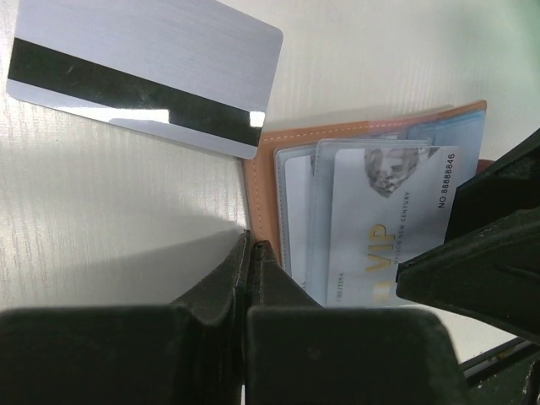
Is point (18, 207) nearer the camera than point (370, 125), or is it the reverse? point (18, 207)
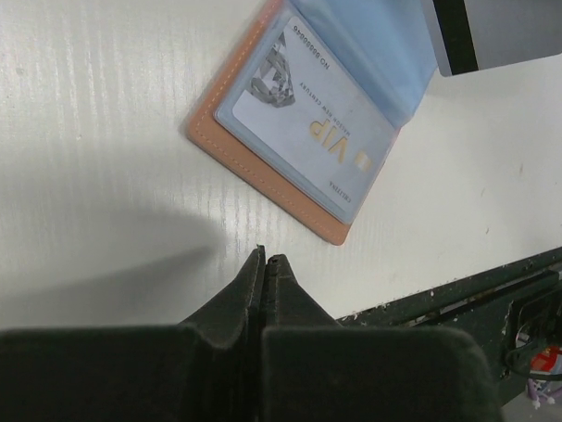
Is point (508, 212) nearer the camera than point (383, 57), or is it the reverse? point (383, 57)
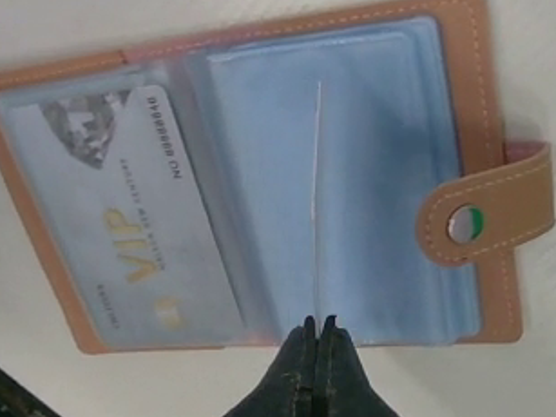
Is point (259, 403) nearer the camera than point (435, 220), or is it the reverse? point (259, 403)
